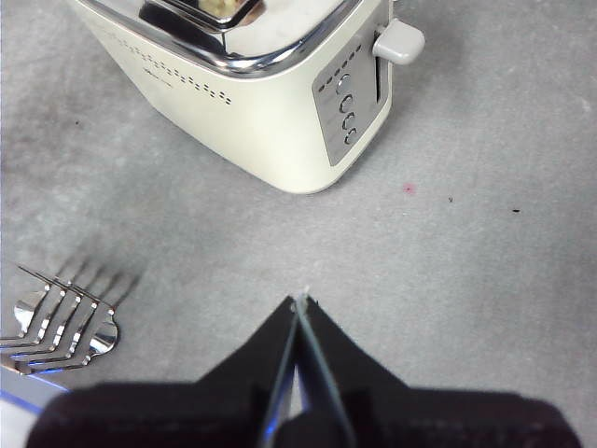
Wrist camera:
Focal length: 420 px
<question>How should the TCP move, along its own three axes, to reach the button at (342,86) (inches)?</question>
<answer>The hand-frame displacement from the fingertips to the button at (342,86) is 1.0 inches to the right, 2.2 inches up and 7.3 inches forward.</answer>
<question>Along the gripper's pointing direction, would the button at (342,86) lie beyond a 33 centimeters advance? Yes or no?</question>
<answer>no</answer>
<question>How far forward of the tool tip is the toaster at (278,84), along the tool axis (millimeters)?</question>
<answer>About 144 millimeters along the axis.</answer>
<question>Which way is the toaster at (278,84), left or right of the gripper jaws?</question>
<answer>For the toaster at (278,84), it's left.</answer>
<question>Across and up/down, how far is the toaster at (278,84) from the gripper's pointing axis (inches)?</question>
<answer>The gripper should go 0.6 inches to the left and 2.3 inches up.</answer>
